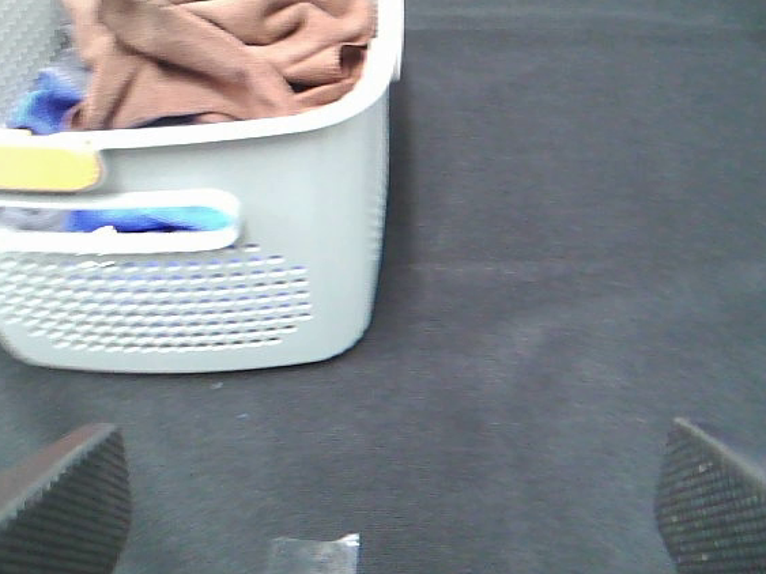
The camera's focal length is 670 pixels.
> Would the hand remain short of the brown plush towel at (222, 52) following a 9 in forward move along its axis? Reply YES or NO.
YES
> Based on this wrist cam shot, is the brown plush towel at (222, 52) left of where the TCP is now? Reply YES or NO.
YES
